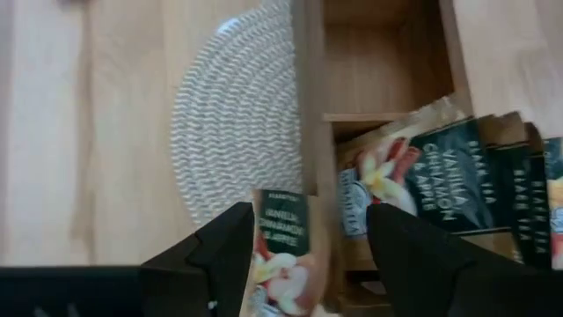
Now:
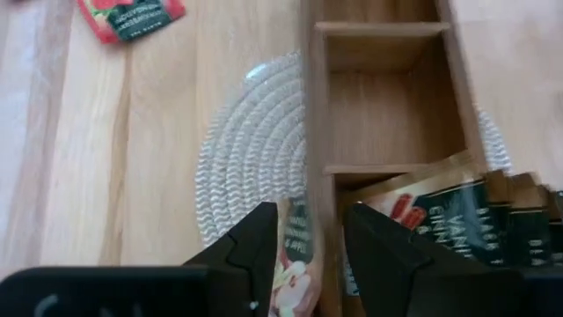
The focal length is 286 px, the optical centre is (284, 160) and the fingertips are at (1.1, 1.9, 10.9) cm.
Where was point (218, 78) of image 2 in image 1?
[188, 33]
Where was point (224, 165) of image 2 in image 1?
[200, 123]
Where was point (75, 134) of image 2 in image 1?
[32, 95]
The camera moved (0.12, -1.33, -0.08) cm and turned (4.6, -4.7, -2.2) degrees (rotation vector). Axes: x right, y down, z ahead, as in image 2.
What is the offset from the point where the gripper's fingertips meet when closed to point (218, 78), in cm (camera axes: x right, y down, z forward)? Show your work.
Same point in image 1: (188, 33)
Lens distortion: small
With the camera's turn undone = (188, 33) rotated by (-4.6, 4.7, 2.2) degrees = (220, 59)
Disparity in y = 59 - 78 = -19 px
Pixels from centre = 59 - 160 = -101 px
Depth = (focal length × move down - pixels from centre × move ahead) / disparity = (286 × (-1.33) - (-101) × (-0.08)) / (-19) = (-380.38 - 8.08) / (-19) = -388.46 / (-19) = 20.4 cm
Right of the camera = (x - centre x) × depth / focal length = (218 - 284) × 20.4 / 286 = -4.7 cm
Down from the camera = (y - centre y) × depth / focal length = (78 - 160) × 20.4 / 286 = -5.8 cm
Offset = (right, down, depth) - fingertips = (-4.7, -5.8, 20.4) - (1.1, 1.9, 10.9) = (-5.8, -7.7, 9.5) cm
Between the fingers? no
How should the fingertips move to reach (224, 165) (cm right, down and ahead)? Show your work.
Same point in image 1: (200, 123)
Lens distortion: small
With the camera's turn undone = (200, 123) rotated by (-4.6, 4.7, 2.2) degrees = (226, 144)
Disparity in y = 144 - 165 = -21 px
Pixels from centre = 144 - 160 = -16 px
Depth = (focal length × move down - pixels from centre × move ahead) / disparity = (286 × (-1.33) - (-16) × (-0.08)) / (-21) = (-380.38 - 1.28) / (-21) = -381.66 / (-21) = 18.2 cm
Right of the camera = (x - centre x) × depth / focal length = (224 - 284) × 18.2 / 286 = -3.8 cm
Down from the camera = (y - centre y) × depth / focal length = (165 - 160) × 18.2 / 286 = 0.3 cm
Offset = (right, down, depth) - fingertips = (-3.8, 0.3, 18.2) - (1.1, 1.9, 10.9) = (-4.9, -1.6, 7.3) cm
Between the fingers? no
